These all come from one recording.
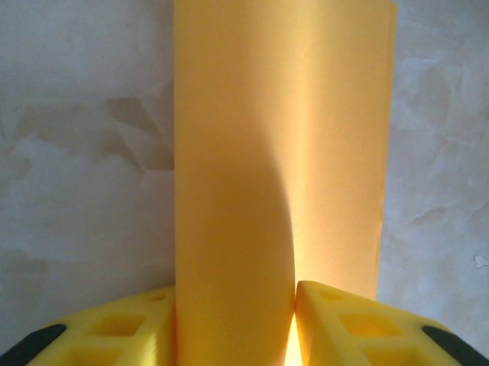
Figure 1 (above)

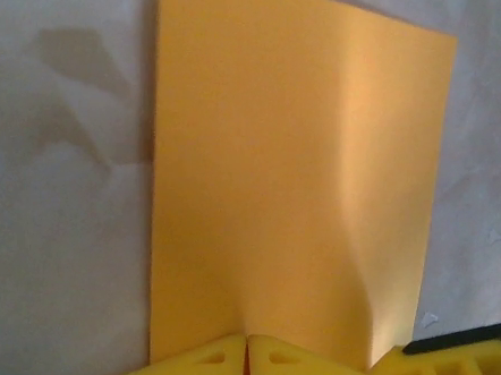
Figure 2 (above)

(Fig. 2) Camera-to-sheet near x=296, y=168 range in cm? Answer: About 9.3 centimeters
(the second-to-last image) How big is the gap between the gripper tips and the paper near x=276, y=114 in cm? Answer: About 5.6 centimeters
